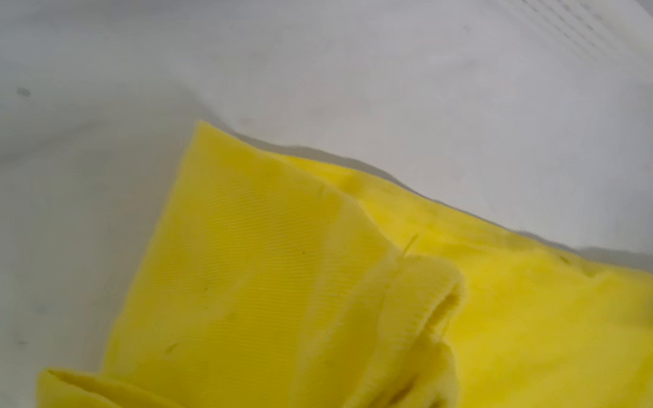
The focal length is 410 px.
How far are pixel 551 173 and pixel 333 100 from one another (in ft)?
0.634

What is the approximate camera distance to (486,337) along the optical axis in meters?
0.306

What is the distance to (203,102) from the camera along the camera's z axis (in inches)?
9.10

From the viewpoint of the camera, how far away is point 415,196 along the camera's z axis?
0.281 m

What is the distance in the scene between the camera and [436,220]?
0.282 meters

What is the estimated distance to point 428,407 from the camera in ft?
0.259

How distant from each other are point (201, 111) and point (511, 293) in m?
0.252

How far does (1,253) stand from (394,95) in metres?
0.233

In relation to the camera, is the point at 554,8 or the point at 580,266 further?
the point at 580,266

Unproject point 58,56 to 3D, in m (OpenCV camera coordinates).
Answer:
(-0.128, -0.065, 0.206)

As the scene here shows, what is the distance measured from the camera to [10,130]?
20.3cm

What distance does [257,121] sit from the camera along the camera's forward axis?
24.2cm

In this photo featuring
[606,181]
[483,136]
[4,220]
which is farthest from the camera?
[606,181]

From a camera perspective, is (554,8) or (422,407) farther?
(554,8)

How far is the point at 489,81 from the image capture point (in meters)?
0.296

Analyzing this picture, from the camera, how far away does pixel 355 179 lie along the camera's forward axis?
0.258 m

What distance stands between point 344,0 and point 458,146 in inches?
4.66

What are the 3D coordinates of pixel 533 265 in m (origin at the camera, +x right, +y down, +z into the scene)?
(0.161, 0.045, 0.310)

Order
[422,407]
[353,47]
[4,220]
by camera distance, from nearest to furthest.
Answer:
[422,407] → [4,220] → [353,47]

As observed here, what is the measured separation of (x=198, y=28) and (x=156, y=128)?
0.054 metres

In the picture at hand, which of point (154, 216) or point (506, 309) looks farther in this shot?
point (506, 309)

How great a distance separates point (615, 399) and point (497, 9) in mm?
352

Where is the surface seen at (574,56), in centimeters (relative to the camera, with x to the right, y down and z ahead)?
(19.0, -10.4, 32.1)
